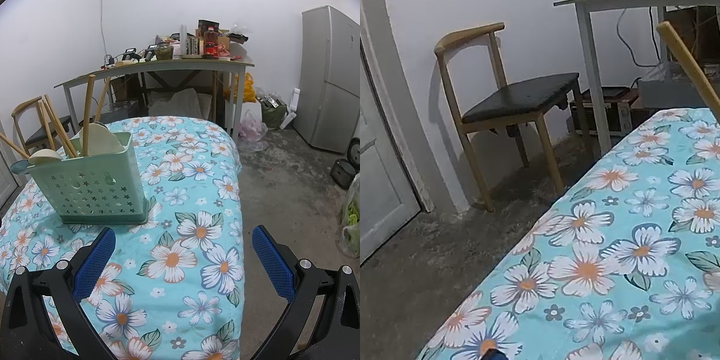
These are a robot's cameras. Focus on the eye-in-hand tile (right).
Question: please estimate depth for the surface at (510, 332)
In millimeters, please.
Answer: 292

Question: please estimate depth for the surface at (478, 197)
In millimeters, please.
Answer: 1562

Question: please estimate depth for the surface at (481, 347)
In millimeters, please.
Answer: 286

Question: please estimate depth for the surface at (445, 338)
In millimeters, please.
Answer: 308

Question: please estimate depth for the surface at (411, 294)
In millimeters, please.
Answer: 1178

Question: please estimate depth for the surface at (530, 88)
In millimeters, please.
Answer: 1343

